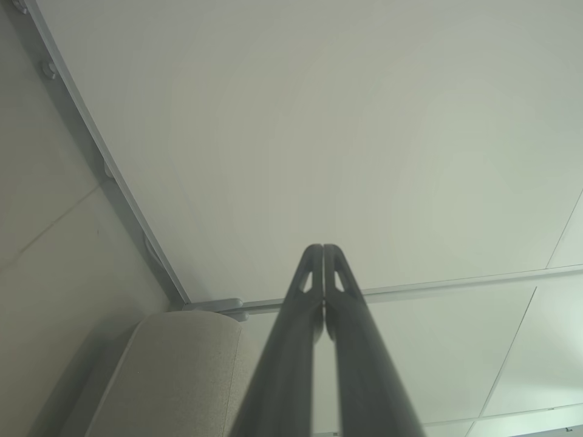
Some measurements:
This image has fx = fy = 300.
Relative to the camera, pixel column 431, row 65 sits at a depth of 565 millimetres.
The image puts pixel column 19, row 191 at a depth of 587 millimetres.
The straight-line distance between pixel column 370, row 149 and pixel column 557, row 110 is 427 millimetres.
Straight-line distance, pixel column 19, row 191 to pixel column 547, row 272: 1336 millimetres.
